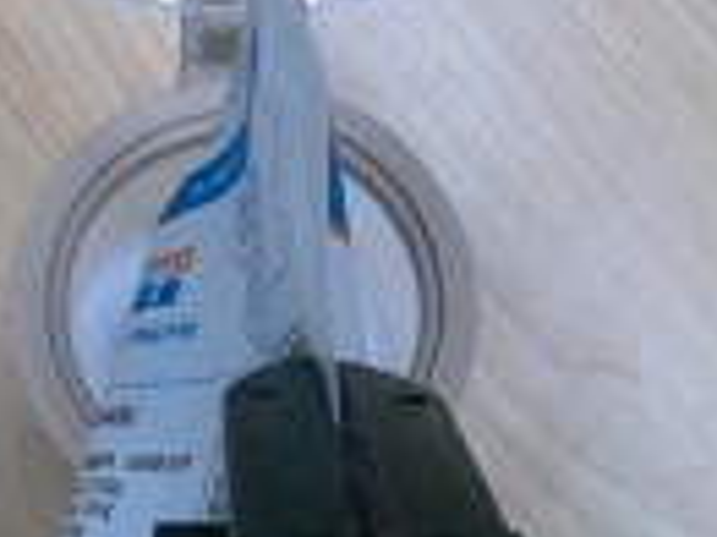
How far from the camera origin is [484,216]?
30.8 centimetres

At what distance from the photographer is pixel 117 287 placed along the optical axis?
203 mm

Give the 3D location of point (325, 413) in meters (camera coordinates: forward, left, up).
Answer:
(0.114, 0.003, -0.014)

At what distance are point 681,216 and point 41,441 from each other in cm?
17.0

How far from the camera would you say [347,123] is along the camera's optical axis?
0.211 metres

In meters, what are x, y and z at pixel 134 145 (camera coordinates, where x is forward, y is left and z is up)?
(0.204, 0.039, 0.021)

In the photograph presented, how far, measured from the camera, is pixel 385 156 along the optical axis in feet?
0.691

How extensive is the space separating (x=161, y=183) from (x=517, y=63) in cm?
13.8

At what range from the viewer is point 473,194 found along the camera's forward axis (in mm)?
309

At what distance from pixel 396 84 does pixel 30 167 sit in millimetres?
95

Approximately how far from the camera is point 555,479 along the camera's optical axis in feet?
0.970

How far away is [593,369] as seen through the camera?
0.995ft

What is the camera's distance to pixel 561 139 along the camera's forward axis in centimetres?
31.6

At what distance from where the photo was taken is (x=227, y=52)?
0.688 ft

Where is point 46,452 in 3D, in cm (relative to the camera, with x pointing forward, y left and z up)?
(27.9, 7.6, -4.4)
